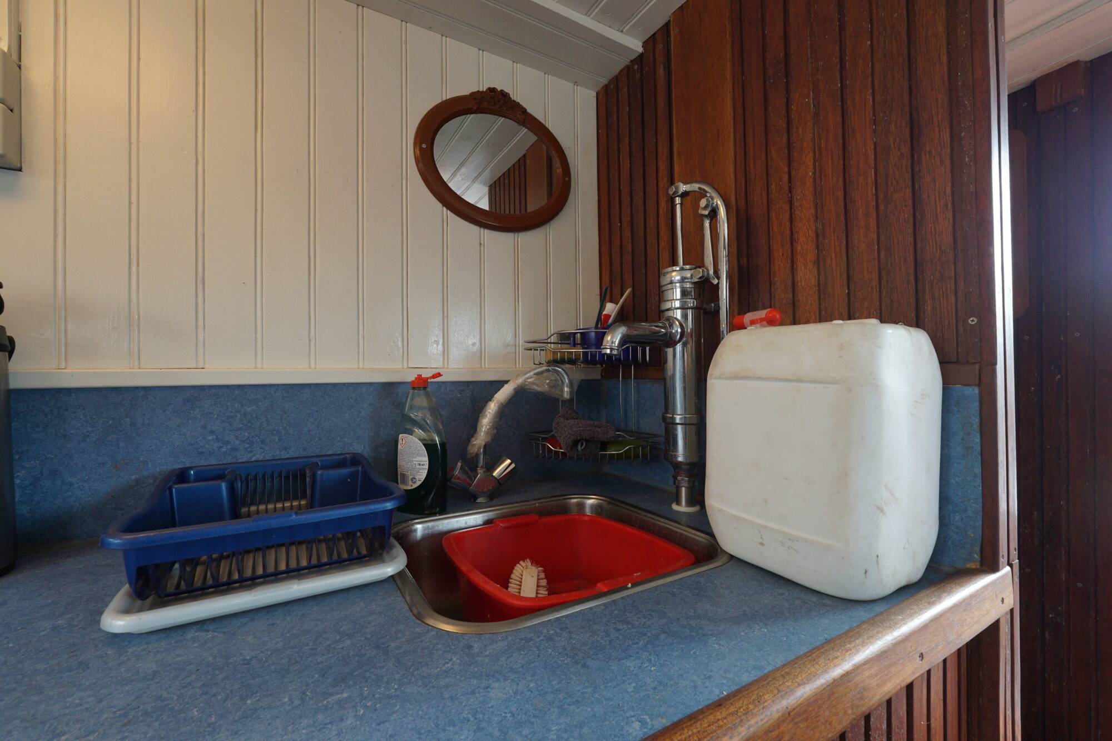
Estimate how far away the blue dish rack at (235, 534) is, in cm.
66.4
